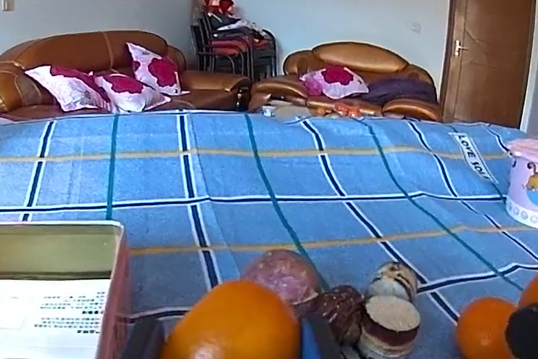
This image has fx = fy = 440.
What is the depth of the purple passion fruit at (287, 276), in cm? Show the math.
Physical size ≈ 4.0 cm
Edges: (257, 259), (318, 294)
Apparent size = √((318 - 257)² + (294 - 259)²) = 70 px
Distance from the camera = focal length × physical size / apparent size = 440 × 4.0 / 70 = 25.1 cm
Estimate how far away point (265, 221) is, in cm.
39.1
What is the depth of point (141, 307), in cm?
27.6
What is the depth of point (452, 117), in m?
3.85
